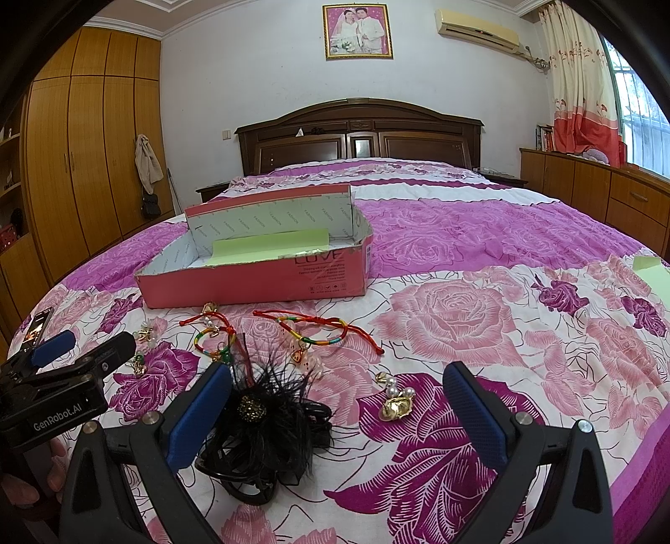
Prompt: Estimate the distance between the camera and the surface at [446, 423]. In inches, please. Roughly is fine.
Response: approx. 5 inches

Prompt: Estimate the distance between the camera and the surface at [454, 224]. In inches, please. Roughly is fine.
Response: approx. 15 inches

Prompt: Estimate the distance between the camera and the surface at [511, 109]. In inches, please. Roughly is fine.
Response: approx. 58 inches

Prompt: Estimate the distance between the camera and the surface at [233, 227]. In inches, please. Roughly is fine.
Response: approx. 15 inches

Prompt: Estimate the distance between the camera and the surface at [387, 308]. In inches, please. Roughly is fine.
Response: approx. 9 inches

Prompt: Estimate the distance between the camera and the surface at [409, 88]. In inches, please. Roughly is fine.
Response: approx. 61 inches

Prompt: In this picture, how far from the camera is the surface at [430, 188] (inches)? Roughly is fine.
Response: approx. 31 inches

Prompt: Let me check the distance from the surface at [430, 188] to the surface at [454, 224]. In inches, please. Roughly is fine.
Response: approx. 19 inches

